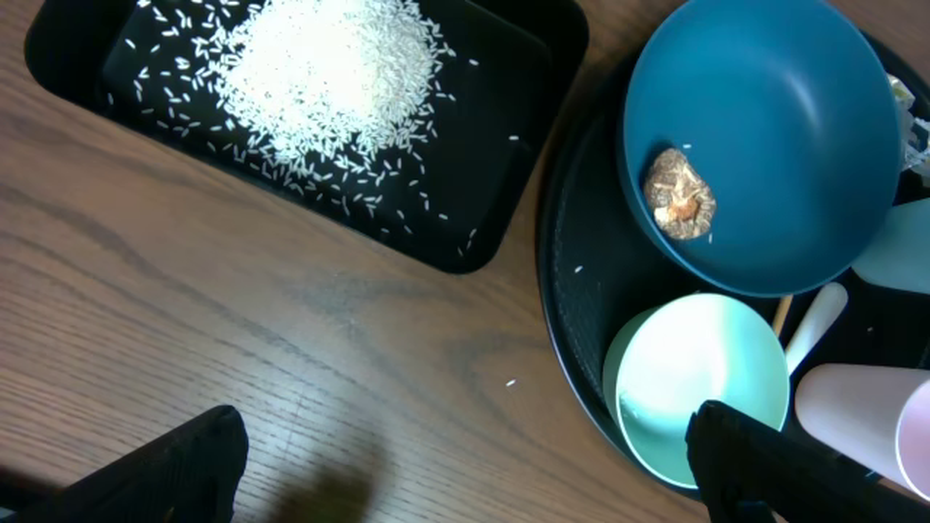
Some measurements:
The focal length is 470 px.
- Robot, how far are your fingertips from the round black tray near x=560, y=291? In centimetres, please. No need to be exact.
- approximately 24 centimetres
- Compute the distance between the fingertips and the shallow black rectangular tray near x=494, y=231. In centimetres, please. No need to be exact.
- approximately 22 centimetres
- How far must the jaws travel forward to reach the level of the white cup near x=872, y=422? In centimetres, please. No need to be exact.
- approximately 14 centimetres
